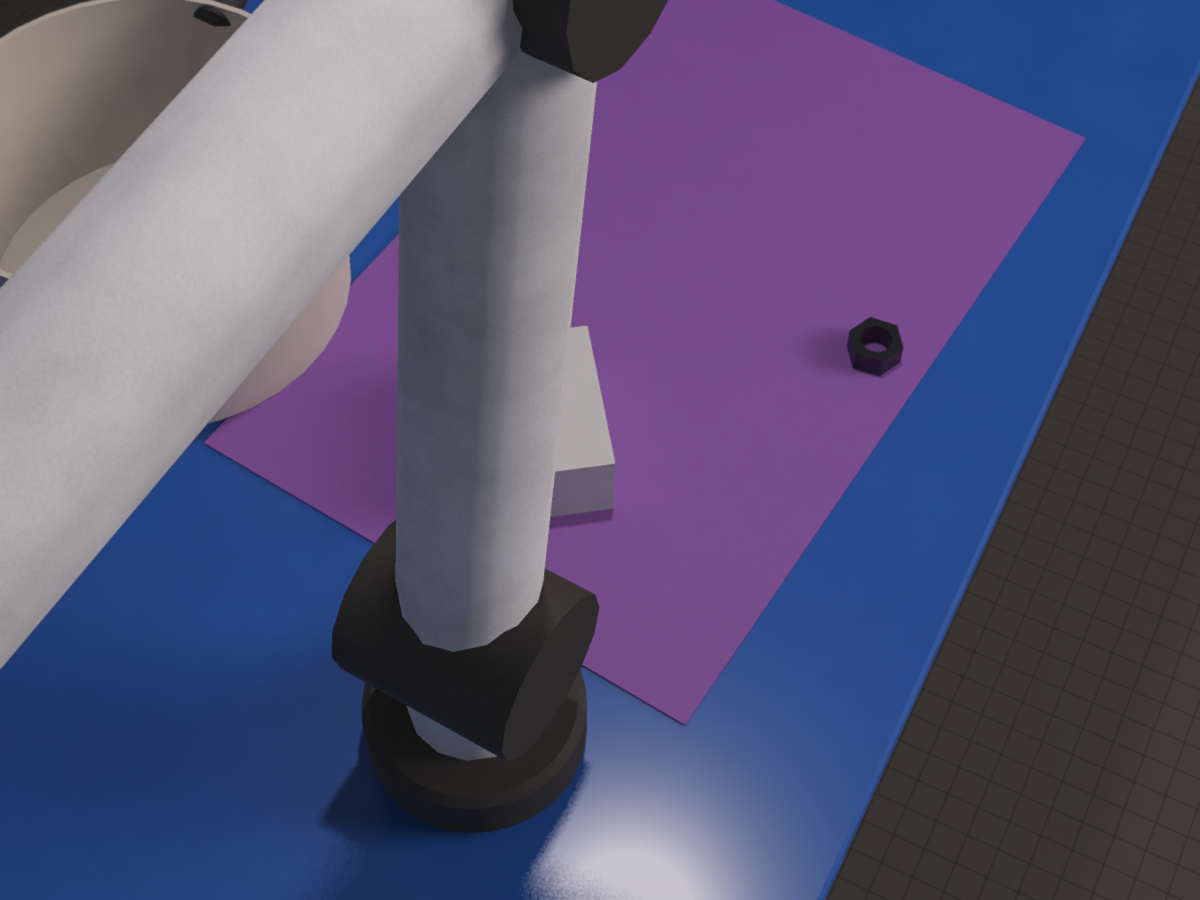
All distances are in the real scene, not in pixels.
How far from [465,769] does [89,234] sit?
0.42 m

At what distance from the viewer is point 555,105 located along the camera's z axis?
0.54 m

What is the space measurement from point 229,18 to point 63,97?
106mm

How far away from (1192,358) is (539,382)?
66.53 inches

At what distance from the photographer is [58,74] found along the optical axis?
3.206 ft

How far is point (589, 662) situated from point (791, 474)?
14.8 cm

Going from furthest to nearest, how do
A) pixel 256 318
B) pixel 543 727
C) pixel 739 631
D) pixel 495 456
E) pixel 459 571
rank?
pixel 739 631
pixel 543 727
pixel 459 571
pixel 495 456
pixel 256 318

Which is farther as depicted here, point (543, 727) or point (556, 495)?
point (556, 495)

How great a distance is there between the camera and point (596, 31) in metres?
0.50

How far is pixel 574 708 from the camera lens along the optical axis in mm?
824

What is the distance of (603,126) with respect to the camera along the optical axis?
106.7 centimetres

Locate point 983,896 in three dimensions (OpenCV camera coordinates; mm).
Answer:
(372, 434, 1791)

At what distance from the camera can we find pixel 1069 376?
214.1 centimetres

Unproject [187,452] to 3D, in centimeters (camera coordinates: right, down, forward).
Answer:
(-21.0, 0.1, 94.0)

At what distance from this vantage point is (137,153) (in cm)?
45.4

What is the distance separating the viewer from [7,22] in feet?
8.04

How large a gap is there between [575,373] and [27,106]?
330 mm

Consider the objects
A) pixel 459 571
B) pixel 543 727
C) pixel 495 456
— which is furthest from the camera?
pixel 543 727

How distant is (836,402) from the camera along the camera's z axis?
0.96m

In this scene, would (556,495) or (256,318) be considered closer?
(256,318)

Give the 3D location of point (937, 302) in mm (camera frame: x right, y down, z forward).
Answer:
(182, -80, 997)

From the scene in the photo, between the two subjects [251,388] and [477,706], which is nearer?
[477,706]

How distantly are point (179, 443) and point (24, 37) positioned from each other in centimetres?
57.1
